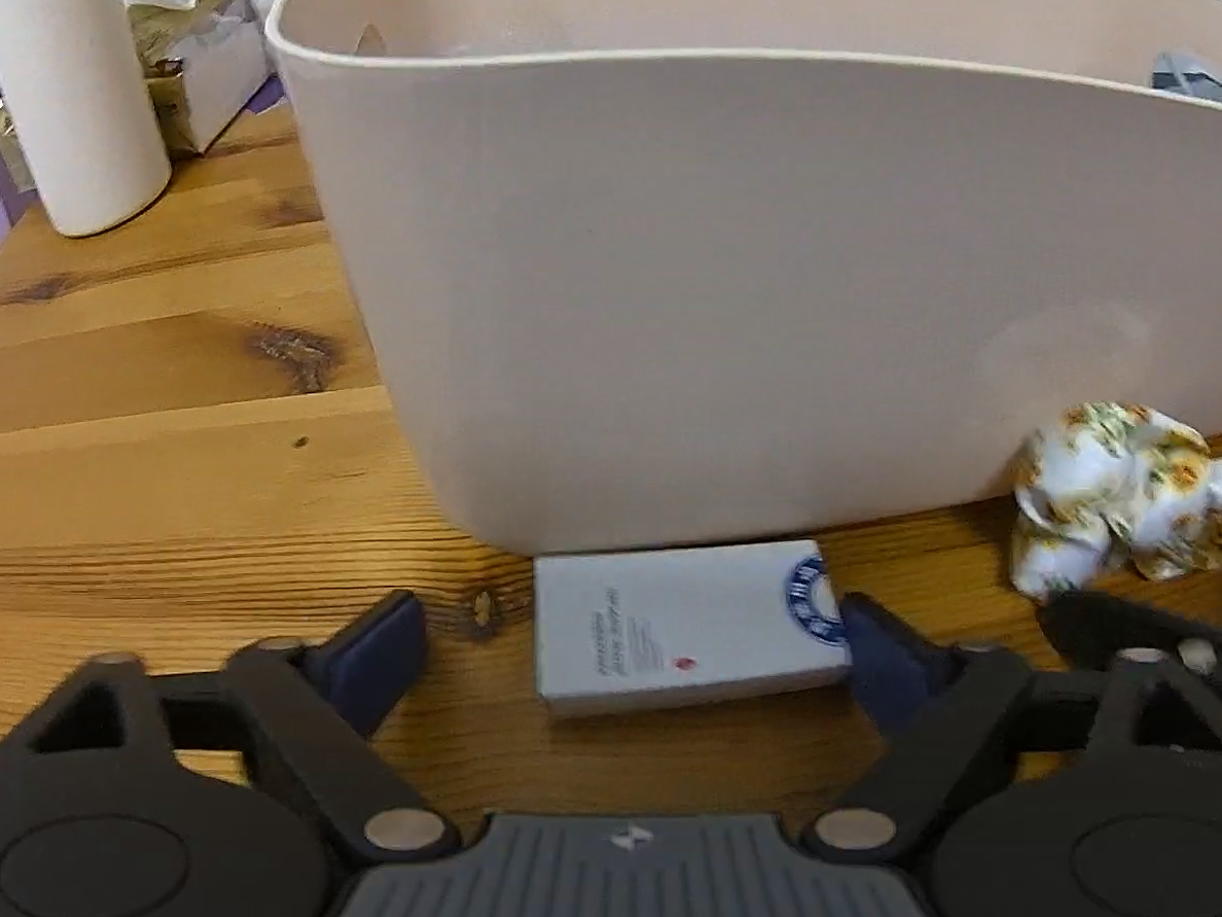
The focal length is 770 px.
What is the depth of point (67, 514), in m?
0.17
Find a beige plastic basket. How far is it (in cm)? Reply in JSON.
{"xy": [735, 207], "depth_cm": 9.1}
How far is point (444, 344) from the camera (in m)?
0.11
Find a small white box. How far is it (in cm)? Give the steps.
Pixel: (742, 621)
Edge pixels: (536, 638), (838, 618)
Span in the image = √((838 - 536)² + (638 - 618)²) = 303 px
Actual span ≈ 5.9 cm
Distance = focal length · actual span / span in the image = 770 · 5.9 / 303 = 15.0 cm
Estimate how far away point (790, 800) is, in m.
0.13
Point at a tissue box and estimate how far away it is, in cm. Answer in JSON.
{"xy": [205, 59], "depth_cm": 30.4}
